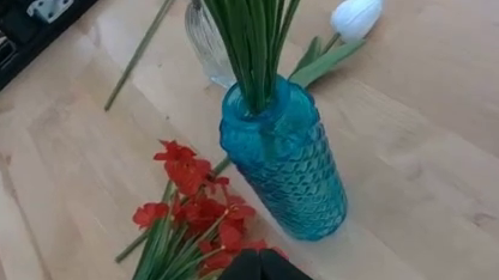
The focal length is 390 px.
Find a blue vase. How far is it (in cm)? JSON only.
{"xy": [274, 141], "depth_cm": 19.3}
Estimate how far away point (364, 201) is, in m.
0.285
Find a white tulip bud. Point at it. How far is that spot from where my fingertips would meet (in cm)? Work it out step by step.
Where the fingertips would meet: at (261, 262), depth: about 10.9 cm
White tulip bud: at (356, 14), depth: about 33.3 cm
Ahead = object depth - fingertip depth = 33.3 - 10.9 = 22.4 cm
Right of the fingertips: about 10.4 cm
Down from the fingertips: about -17.6 cm
Total distance = sqrt(ahead^2 + right^2 + down^2) = sqrt(22.4^2 + 10.4^2 + (-17.6)^2) = 30.3 cm
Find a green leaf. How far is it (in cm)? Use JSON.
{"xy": [313, 72], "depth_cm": 33.9}
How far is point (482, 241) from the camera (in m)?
0.243
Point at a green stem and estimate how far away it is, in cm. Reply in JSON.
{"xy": [130, 68], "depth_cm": 46.9}
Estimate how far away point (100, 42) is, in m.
0.525
